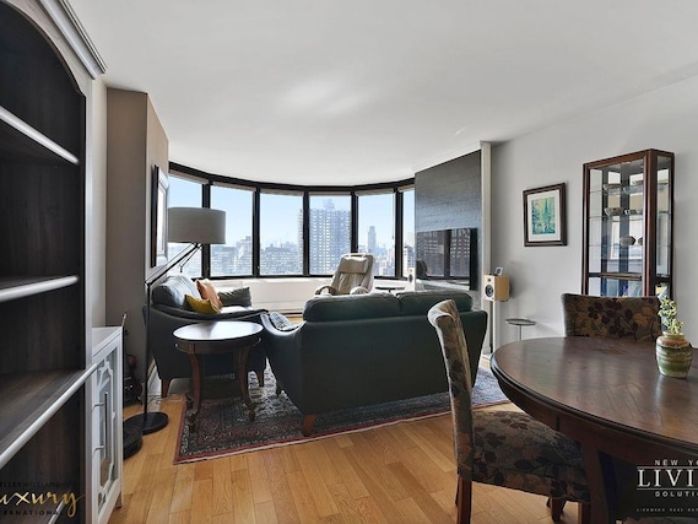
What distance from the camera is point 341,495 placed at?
72.8 inches

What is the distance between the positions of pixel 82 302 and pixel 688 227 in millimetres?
3689

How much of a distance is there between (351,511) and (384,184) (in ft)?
20.3

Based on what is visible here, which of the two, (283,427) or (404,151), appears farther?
(404,151)

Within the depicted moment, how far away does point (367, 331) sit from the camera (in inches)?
97.1

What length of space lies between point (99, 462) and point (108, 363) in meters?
0.37

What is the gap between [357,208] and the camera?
7.63m

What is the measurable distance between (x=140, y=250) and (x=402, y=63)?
2.58 m

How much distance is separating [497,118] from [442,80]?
3.56ft

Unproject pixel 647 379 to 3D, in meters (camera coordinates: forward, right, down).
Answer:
(1.29, 1.06, 0.42)

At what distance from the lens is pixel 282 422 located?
2622mm

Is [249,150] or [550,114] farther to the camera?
[249,150]

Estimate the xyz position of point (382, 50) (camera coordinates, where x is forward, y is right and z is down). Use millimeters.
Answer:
(2372, 215, -1351)

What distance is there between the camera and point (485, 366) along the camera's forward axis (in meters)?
4.05

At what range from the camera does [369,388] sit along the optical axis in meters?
2.56

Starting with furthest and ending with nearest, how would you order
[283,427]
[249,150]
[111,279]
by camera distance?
[249,150], [111,279], [283,427]

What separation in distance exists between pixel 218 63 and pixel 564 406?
2829 mm

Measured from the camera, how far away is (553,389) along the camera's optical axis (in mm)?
1207

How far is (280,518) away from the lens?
1.69 meters

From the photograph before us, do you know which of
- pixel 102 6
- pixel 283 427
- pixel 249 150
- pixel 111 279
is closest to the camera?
pixel 102 6

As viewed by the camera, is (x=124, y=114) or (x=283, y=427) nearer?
(x=283, y=427)

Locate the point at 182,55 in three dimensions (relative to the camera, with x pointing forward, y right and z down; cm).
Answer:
(252, -112, -139)

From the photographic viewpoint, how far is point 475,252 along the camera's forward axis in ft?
14.9
